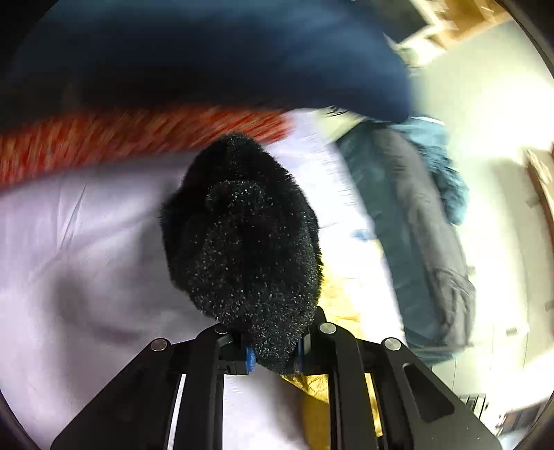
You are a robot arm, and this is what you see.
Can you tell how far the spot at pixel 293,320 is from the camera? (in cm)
7.5
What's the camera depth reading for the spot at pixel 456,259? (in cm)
78.5
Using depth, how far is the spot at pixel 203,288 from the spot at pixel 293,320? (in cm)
3.6
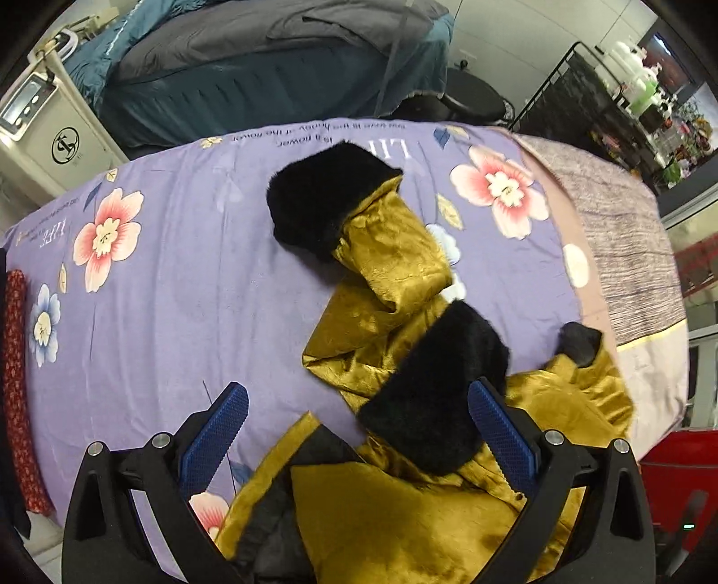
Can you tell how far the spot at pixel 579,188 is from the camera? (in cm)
33.5
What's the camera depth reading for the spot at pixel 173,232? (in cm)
27.9
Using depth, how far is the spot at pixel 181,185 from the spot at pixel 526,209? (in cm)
47.4
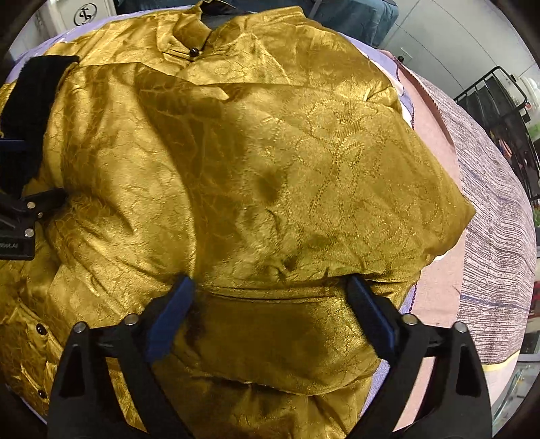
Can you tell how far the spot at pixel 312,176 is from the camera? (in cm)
8.9
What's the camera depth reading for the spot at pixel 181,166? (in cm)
10.0
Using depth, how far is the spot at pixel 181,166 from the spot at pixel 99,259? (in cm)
7.6
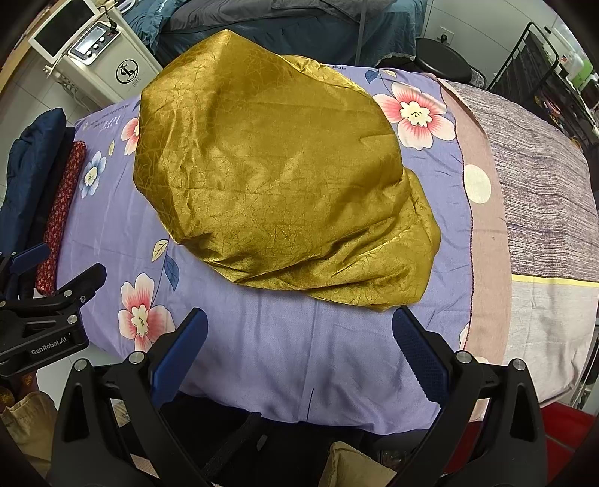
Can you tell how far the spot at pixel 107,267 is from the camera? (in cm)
33.2
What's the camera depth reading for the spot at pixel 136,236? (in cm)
33.2
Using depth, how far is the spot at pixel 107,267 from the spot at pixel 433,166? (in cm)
59.3
